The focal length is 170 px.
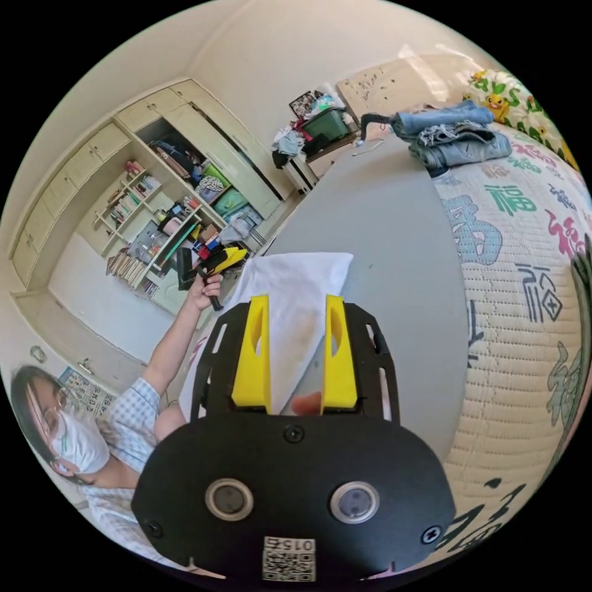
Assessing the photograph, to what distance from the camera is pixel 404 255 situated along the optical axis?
0.745 feet

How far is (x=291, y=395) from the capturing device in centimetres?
21.2

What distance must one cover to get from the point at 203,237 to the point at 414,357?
7.929ft

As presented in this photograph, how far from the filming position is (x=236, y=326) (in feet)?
0.302

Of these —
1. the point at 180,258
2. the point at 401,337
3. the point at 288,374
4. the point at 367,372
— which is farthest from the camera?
the point at 180,258

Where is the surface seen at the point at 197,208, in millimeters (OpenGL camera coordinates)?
(-1193, 1117, -1751)

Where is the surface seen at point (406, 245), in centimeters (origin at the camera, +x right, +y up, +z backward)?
(17.5, 8.6, -23.3)

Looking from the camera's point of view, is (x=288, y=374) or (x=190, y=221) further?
(x=190, y=221)

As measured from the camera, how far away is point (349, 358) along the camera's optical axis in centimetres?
7.5

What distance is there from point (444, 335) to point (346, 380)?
0.509 feet

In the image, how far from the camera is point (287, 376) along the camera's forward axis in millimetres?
233

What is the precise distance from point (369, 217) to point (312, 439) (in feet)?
1.294

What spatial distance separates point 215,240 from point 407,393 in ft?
7.715

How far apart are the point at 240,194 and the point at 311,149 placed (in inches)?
44.07

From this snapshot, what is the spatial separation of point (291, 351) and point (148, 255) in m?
2.199

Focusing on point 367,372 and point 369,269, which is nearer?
point 367,372

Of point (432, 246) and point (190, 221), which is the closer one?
point (432, 246)

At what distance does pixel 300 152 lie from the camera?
1517 mm

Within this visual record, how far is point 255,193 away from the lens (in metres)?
2.172

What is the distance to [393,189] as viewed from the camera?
13.40 inches

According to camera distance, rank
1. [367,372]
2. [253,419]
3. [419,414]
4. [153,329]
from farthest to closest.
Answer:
1. [153,329]
2. [419,414]
3. [367,372]
4. [253,419]

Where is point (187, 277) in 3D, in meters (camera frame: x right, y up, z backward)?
(-0.304, 0.064, -0.430)

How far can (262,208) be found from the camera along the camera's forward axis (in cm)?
229.4
